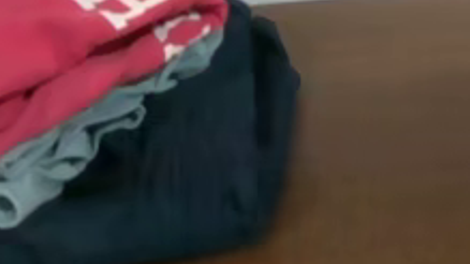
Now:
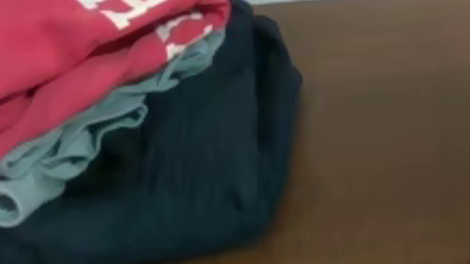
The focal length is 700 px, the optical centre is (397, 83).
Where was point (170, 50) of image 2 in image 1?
[168, 51]
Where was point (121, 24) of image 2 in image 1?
[119, 25]
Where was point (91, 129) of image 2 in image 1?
[89, 130]
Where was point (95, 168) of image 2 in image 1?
[93, 169]
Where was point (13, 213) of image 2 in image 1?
[11, 214]
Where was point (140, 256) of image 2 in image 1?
[139, 257]
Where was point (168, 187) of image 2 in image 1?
[167, 188]
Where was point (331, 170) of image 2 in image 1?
[330, 171]
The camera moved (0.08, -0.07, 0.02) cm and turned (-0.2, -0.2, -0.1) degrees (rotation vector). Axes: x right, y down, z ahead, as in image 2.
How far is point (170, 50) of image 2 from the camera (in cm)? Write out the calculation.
In image 1: (168, 51)
Lens distortion: small
With the camera's turn undone = (168, 51) rotated by (0.2, 0.2, 0.1) degrees = (171, 48)
Disparity in y = 48 - 50 = -2 px, too small to triangulate
Estimated depth ≈ 39.6 cm
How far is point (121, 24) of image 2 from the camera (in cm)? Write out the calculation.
In image 1: (119, 25)
Lens distortion: small
With the camera's turn undone = (119, 25) rotated by (0.2, 0.2, 0.1) degrees = (122, 22)
Disparity in y = 22 - 24 = -2 px, too small to triangulate
Estimated depth ≈ 35.8 cm
